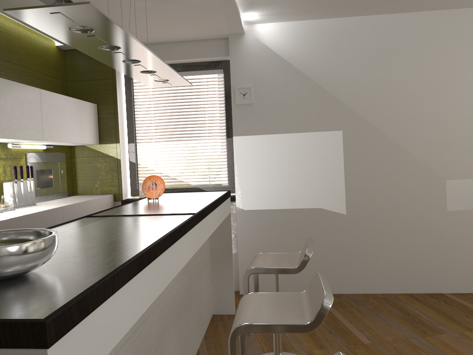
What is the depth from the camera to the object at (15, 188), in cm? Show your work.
Edges: (15, 165), (16, 208)
Physical span across the line of sight ≈ 34.4 cm
Span in the image = √((16 − 15)² + (208 − 165)²) = 43 px
Focal length ≈ 410 px
Distance from the camera = focal length × physical span / span in the image = 410 × 34.4 / 43 = 328.0 cm
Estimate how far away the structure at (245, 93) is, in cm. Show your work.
Edges: (235, 95), (253, 95)
Physical span across the line of sight ≈ 18.1 cm
Span in the image = 253 − 235 = 18 px
Distance from the camera = focal length × physical span / span in the image = 410 × 18.1 / 18 = 412.3 cm
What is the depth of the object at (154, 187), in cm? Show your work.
Edges: (153, 175), (153, 199)
Physical span across the line of sight ≈ 18.3 cm
Span in the image = 199 − 175 = 24 px
Distance from the camera = focal length × physical span / span in the image = 410 × 18.3 / 24 = 312.6 cm
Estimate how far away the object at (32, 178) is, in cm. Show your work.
Edges: (31, 165), (34, 191)
Physical span across the line of sight ≈ 21.8 cm
Span in the image = √((34 − 31)² + (191 − 165)²) = 26 px
Distance from the camera = focal length × physical span / span in the image = 410 × 21.8 / 26 = 343.8 cm
